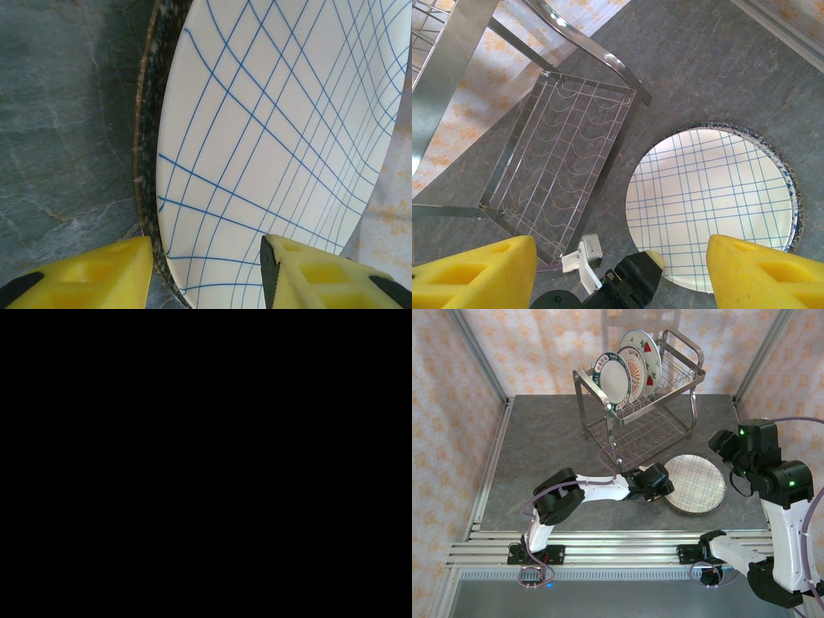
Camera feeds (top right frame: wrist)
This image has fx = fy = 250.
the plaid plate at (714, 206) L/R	right
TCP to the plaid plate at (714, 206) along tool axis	10.2 in
